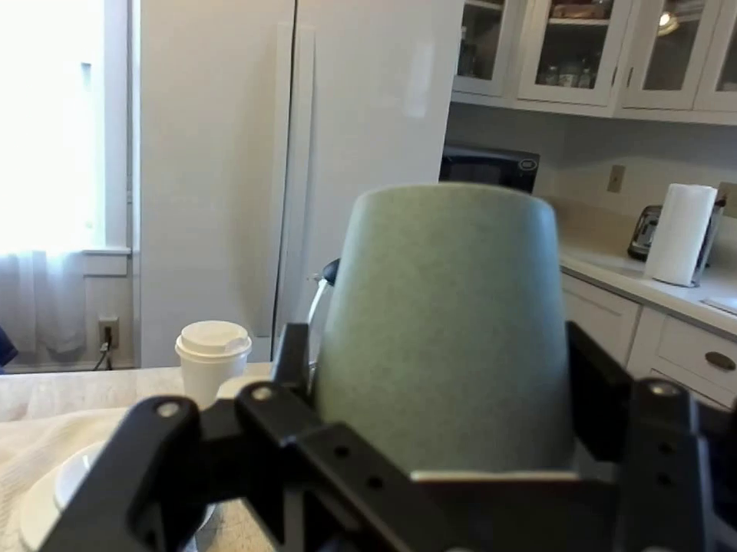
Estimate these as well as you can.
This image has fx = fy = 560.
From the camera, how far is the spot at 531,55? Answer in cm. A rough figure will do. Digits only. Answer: 206
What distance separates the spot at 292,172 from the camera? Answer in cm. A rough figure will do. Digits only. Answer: 152
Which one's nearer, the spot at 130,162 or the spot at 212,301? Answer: spot at 212,301
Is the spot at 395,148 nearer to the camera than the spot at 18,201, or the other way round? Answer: spot at 395,148
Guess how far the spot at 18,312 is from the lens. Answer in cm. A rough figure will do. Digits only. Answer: 199
